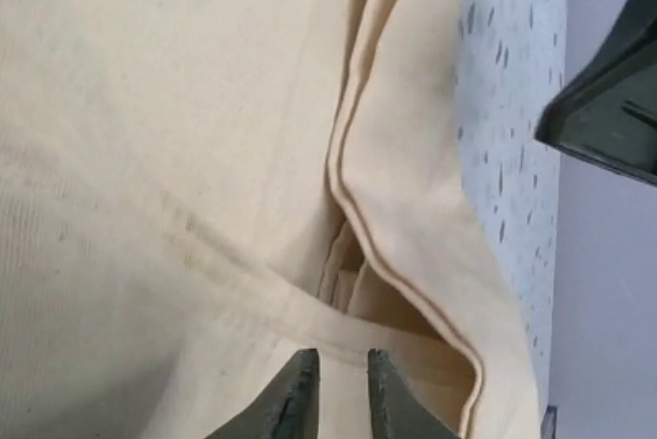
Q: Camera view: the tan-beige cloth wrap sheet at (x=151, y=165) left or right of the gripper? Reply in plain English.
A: To line up with the tan-beige cloth wrap sheet at (x=151, y=165), the gripper must shift left.
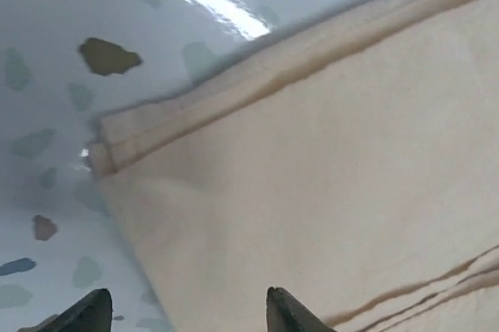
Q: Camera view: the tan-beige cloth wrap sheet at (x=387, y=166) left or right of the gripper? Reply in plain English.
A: To line up with the tan-beige cloth wrap sheet at (x=387, y=166), the gripper must shift right.
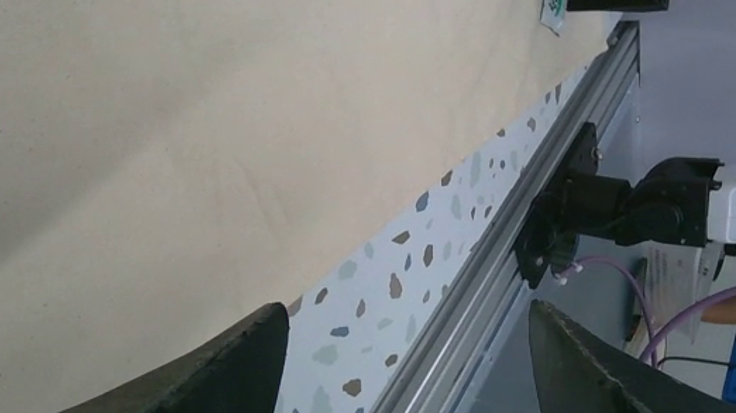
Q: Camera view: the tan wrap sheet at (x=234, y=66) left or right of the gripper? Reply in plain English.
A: To line up with the tan wrap sheet at (x=234, y=66), the gripper must shift left.
